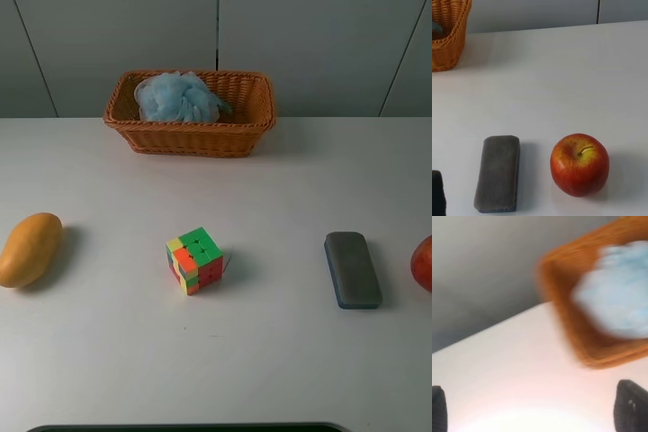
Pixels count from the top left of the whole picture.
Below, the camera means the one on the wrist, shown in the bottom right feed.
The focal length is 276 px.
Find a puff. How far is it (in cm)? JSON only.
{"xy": [624, 289], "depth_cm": 39.6}
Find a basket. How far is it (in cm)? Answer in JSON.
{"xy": [566, 325], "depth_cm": 41.9}
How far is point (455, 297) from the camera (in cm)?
58.8
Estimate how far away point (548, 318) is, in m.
0.507
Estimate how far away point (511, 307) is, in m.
0.696
